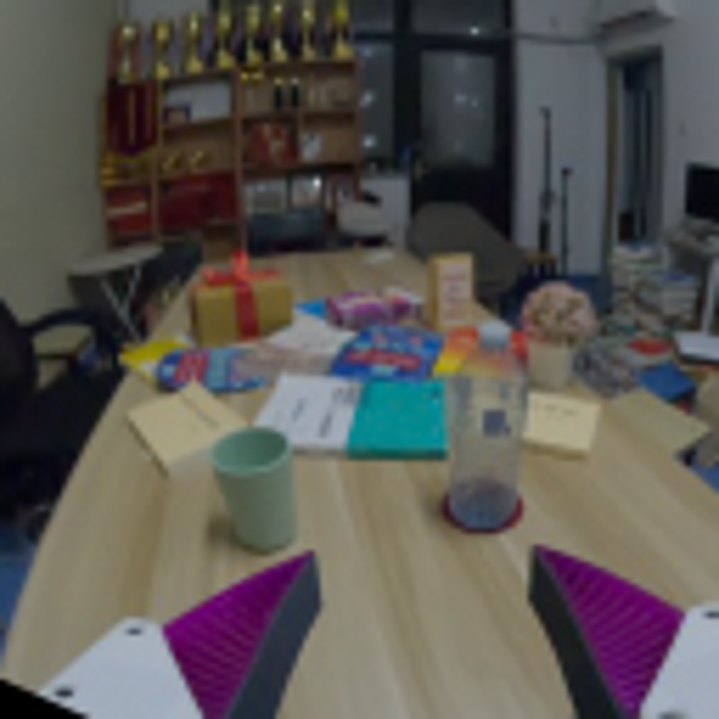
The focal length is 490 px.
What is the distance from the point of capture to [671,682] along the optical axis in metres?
0.06

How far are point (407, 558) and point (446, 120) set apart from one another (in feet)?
12.20

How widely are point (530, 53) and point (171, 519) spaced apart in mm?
4159

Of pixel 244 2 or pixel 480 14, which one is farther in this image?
pixel 480 14

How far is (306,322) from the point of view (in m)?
1.05

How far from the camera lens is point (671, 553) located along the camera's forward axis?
0.40 m

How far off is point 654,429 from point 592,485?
0.79 m

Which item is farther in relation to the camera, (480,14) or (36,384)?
(480,14)

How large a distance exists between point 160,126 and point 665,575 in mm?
3556

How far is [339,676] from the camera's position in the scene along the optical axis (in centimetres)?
32.9

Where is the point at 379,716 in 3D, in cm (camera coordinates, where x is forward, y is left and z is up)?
(29.1, -0.5, -26.2)

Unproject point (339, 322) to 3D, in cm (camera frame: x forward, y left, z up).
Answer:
(101.2, 4.2, 7.5)

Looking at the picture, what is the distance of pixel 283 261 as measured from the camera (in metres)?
1.84

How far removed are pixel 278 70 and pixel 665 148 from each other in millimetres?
2766

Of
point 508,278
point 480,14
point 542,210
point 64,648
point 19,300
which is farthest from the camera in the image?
point 542,210

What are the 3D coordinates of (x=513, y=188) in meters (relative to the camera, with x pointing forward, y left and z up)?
(3.733, -1.238, 1.425)

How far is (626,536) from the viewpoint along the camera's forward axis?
0.43 metres

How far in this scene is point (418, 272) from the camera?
155.8 centimetres

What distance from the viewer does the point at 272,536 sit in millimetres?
463

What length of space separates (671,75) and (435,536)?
3496 mm

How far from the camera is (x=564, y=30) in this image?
317.1 cm

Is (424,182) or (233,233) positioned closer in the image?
(233,233)

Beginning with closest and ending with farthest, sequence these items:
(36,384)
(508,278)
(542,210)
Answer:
1. (36,384)
2. (508,278)
3. (542,210)
